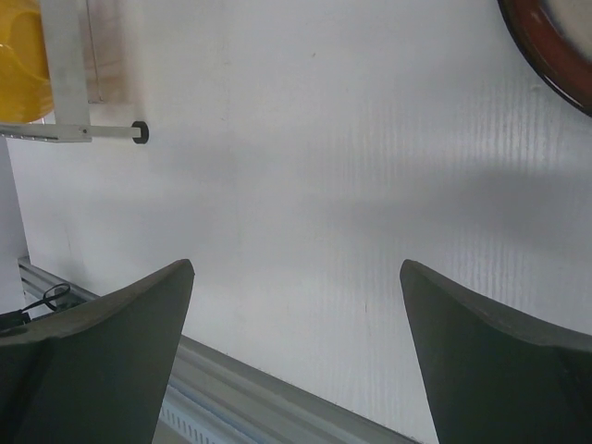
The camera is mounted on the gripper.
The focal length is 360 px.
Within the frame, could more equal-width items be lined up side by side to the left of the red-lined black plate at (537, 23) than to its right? yes
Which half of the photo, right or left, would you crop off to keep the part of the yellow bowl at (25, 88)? right
